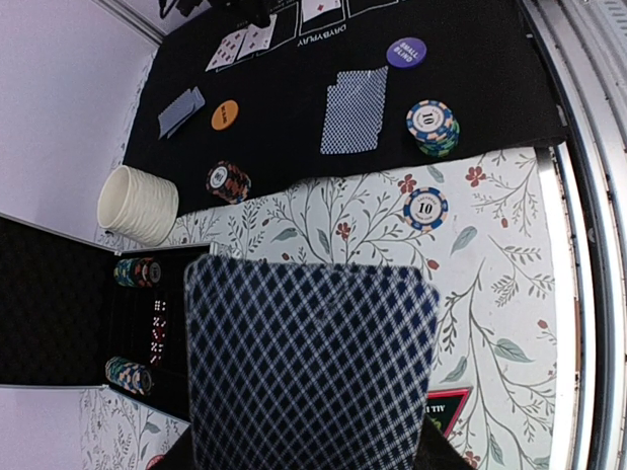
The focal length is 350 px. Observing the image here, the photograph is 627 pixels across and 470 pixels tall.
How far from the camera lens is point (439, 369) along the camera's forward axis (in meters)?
0.249

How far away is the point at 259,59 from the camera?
1.520 ft

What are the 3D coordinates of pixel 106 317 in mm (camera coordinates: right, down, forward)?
(-295, 119, 425)

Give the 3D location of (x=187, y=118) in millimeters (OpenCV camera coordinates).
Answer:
(-200, -186, 504)

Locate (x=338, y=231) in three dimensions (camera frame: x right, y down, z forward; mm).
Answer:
(24, -3, 327)

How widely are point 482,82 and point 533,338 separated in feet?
0.771

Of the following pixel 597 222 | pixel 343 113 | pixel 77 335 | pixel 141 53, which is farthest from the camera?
pixel 141 53

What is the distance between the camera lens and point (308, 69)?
404mm

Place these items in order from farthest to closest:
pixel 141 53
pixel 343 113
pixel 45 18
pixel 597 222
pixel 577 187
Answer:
pixel 141 53, pixel 45 18, pixel 343 113, pixel 577 187, pixel 597 222

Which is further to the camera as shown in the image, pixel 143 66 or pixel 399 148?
pixel 143 66

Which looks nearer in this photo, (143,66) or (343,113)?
(343,113)

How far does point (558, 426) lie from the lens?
197 mm

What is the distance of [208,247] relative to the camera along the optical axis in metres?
0.366

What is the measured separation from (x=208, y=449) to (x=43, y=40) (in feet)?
2.582

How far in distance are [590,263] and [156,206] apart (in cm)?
48.5

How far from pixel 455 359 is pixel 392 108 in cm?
24.3

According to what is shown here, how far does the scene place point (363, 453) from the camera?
0.194 ft

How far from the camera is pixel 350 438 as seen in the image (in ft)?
0.195

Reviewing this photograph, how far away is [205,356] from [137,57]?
86.5cm

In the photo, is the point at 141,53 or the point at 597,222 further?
the point at 141,53

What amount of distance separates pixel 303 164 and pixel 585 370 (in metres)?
0.336

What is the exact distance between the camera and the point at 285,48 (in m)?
0.442

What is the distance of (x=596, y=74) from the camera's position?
231 mm
